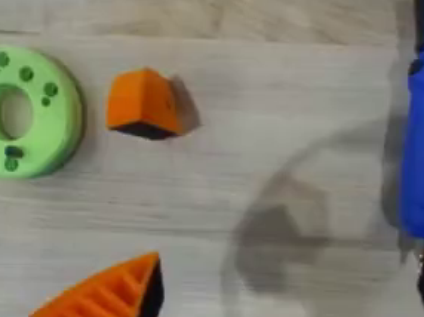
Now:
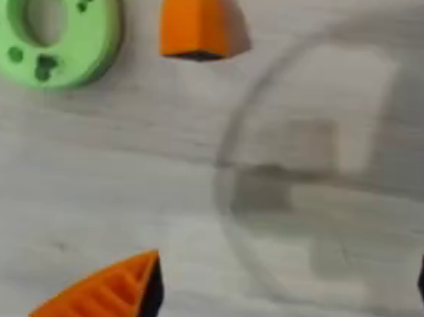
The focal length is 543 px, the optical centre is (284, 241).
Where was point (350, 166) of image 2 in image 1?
[303, 223]
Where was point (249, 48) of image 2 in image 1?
[199, 125]
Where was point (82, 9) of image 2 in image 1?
[46, 104]
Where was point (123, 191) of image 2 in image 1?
[92, 267]
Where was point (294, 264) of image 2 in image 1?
out of view
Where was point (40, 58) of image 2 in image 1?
[8, 150]
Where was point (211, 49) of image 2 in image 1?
[157, 122]
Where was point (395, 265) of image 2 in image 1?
[357, 315]
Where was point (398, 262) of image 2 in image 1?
[359, 312]
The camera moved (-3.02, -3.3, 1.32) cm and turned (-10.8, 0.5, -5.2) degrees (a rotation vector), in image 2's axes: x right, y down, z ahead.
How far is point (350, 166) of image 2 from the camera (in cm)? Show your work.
Match in image 1: (303, 223)
Lens distortion: small
With the camera's turn undone = (303, 223) rotated by (10.8, -0.5, 5.2) degrees = (305, 120)
Parallax in y = 120 - 166 = -46 px
Pixels from centre = 120 - 241 = -121 px
Depth = (focal length × move down - pixels from centre × move ahead) / parallax = (543 × (-3.3) - (-121) × 1.32) / (-46) = (-1791.9 - (-159.72)) / (-46) = -1632.18 / (-46) = 35.5 cm
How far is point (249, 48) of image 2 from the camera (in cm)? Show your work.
Match in image 1: (199, 125)
Lens distortion: small
With the camera's turn undone = (199, 125) rotated by (10.8, -0.5, 5.2) degrees = (205, 4)
Parallax in x = 205 - 249 = -44 px
Pixels from centre = 205 - 284 = -79 px
Depth = (focal length × move right - pixels from centre × move ahead) / parallax = (543 × (-3.02) - (-79) × 1.32) / (-44) = (-1639.86 - (-104.28)) / (-44) = -1535.58 / (-44) = 34.9 cm
